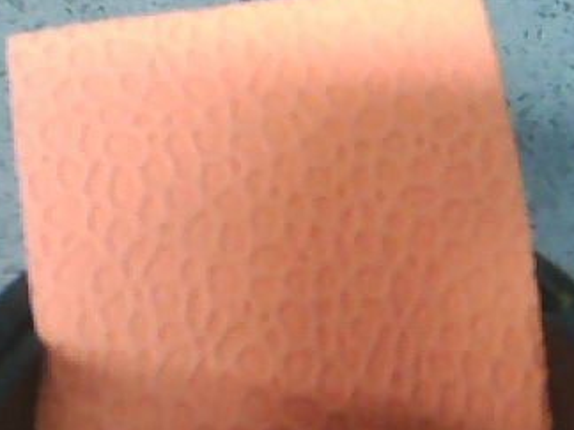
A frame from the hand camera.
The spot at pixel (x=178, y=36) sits 9.6 centimetres from the camera.
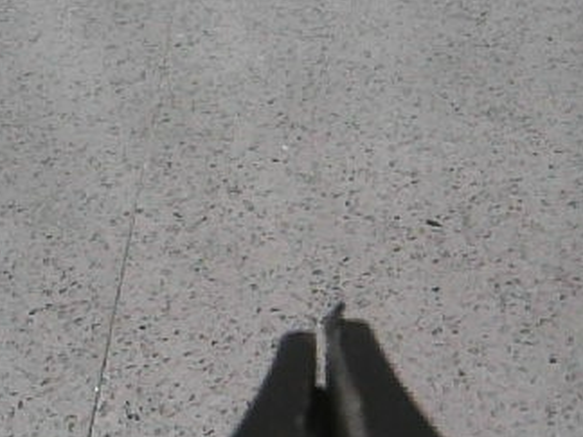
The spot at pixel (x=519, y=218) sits 34.3 centimetres from the camera.
